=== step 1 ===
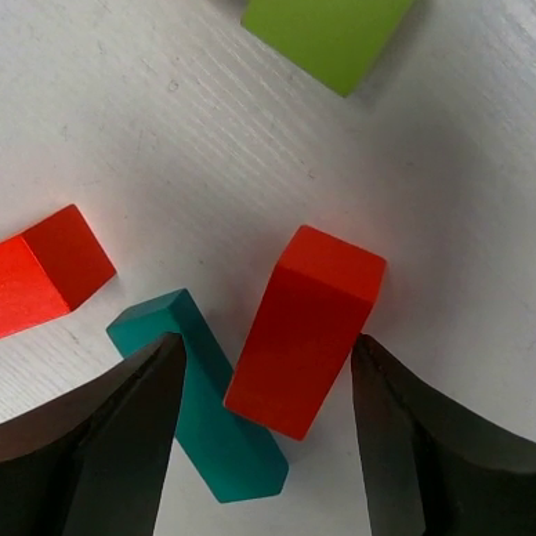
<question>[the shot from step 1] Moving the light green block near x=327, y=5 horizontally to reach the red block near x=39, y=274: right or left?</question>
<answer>Left.</answer>
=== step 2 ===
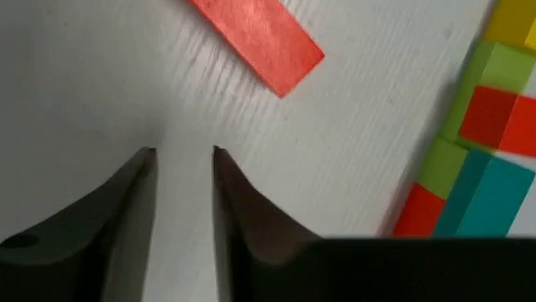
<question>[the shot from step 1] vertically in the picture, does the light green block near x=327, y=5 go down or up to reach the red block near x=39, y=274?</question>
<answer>Down.</answer>
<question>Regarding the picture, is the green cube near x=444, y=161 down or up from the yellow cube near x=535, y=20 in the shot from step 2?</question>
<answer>Down.</answer>
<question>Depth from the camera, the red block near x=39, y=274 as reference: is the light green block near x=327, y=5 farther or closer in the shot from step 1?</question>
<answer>Closer.</answer>
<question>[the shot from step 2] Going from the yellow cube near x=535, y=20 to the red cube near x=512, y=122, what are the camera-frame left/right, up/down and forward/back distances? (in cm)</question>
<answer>Left 1.4 centimetres, then down 4.3 centimetres, then back 0.6 centimetres.</answer>
